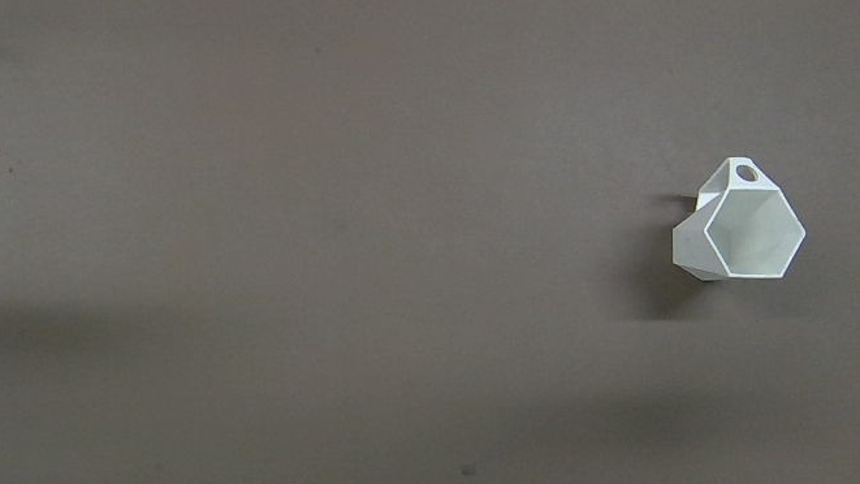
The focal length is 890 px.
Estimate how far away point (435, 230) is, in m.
0.856
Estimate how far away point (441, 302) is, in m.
0.851
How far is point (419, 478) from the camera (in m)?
0.836
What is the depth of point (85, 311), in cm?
84.7
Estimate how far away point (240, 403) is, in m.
0.841
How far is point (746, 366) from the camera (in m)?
0.846
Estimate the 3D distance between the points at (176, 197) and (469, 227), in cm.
28.4
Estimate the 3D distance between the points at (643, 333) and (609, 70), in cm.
26.0
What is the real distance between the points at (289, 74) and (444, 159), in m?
0.173
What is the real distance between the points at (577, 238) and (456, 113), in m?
0.168
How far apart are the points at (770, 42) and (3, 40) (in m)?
0.758
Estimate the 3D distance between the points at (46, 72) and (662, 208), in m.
0.616
